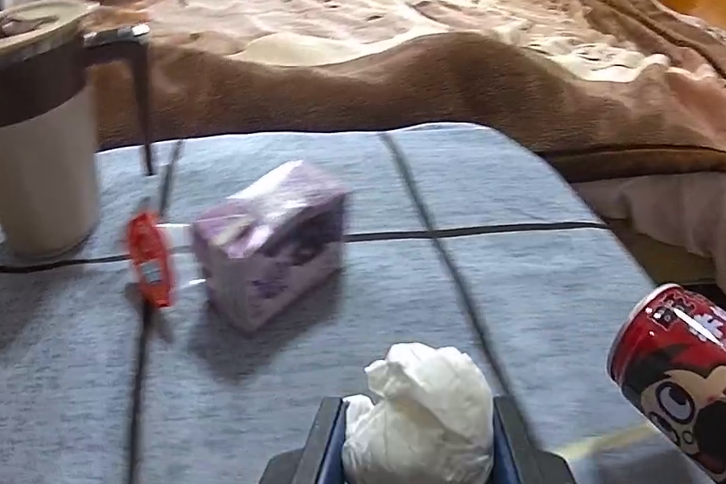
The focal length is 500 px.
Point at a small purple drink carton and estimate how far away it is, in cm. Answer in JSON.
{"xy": [262, 248], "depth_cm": 19.2}
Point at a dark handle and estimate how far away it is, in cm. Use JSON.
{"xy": [123, 43], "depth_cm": 20.1}
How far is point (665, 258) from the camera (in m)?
0.675
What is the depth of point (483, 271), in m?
0.272
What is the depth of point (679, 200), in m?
0.602
